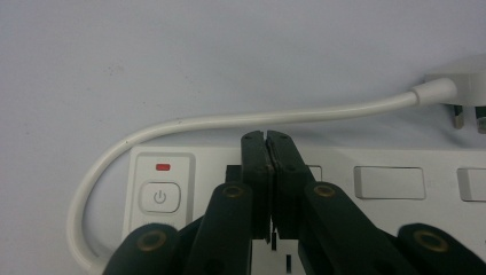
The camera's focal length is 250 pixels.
> To place the plug at the small red light, which direction across the image would it travel, left or right?
left
> Going by the photo, to move the plug to where the power button is, would you go right or left?
left
> Is the power button less than 3 cm in width? Write 1 for yes and 0 for no.
1
